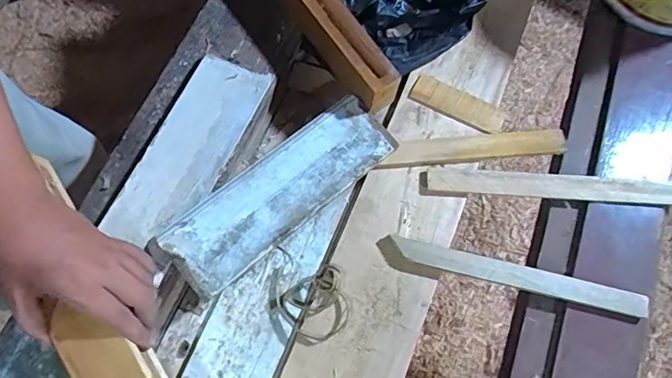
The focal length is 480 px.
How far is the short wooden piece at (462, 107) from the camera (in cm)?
57.9
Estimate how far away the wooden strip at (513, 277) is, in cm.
50.3
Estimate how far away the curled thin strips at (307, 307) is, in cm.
50.6
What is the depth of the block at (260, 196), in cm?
52.3
